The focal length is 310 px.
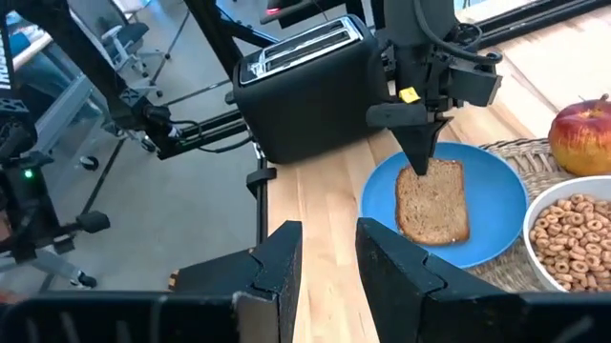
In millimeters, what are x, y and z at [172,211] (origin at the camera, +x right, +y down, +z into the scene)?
(-782, 233, 1848)

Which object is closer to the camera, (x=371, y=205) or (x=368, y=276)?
(x=368, y=276)

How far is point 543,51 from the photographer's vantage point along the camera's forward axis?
1.840 feet

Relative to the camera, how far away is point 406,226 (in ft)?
1.346

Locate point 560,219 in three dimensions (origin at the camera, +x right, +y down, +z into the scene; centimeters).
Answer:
(26.2, 4.7, 31.1)

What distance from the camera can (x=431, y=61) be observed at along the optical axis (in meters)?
0.322

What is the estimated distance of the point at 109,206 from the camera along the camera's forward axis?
6.925 ft

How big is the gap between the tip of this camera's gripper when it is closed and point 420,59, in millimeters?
280

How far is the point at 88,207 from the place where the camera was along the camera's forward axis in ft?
7.200

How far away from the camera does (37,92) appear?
208.8cm

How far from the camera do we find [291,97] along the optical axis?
0.479 metres

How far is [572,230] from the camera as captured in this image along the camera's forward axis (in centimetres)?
29.7

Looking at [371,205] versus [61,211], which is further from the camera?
[61,211]

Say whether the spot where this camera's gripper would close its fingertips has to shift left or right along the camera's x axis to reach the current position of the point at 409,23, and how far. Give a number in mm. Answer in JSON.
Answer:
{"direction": "right", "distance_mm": 88}

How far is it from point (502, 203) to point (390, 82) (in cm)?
37.2

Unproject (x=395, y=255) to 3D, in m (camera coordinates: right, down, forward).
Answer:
(0.023, 0.020, 0.075)

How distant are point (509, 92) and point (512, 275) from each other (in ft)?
1.102

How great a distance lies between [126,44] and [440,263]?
4.340 meters

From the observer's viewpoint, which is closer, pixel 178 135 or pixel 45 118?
pixel 178 135

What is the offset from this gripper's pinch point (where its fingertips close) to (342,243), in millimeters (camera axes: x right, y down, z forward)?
(46, 83, 336)

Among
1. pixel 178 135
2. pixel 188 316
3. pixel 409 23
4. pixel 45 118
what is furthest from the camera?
pixel 45 118

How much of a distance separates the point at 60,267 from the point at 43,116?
46.01 inches

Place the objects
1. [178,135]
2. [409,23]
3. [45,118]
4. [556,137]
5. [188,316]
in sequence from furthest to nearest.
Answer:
[45,118] > [178,135] > [556,137] > [409,23] > [188,316]

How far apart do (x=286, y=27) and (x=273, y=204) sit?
27.85 inches

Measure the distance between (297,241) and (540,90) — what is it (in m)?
0.594

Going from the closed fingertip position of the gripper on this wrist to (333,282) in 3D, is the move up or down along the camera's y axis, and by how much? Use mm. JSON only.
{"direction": "down", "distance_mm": 124}

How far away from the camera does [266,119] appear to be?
1.647 ft
